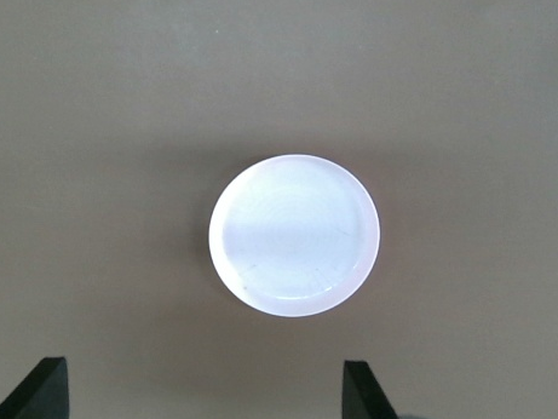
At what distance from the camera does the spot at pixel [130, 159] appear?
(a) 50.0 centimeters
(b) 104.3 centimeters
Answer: (a) 50.0 centimeters
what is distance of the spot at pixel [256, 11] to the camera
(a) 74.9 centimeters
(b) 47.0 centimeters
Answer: (b) 47.0 centimeters
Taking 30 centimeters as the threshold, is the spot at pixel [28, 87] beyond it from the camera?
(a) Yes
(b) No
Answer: (a) Yes
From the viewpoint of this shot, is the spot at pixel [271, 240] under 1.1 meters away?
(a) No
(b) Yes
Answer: (b) Yes
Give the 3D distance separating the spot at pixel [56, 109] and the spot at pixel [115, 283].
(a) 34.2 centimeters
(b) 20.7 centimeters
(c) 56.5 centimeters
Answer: (b) 20.7 centimeters
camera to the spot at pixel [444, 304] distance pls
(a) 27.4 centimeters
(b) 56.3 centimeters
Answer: (b) 56.3 centimeters
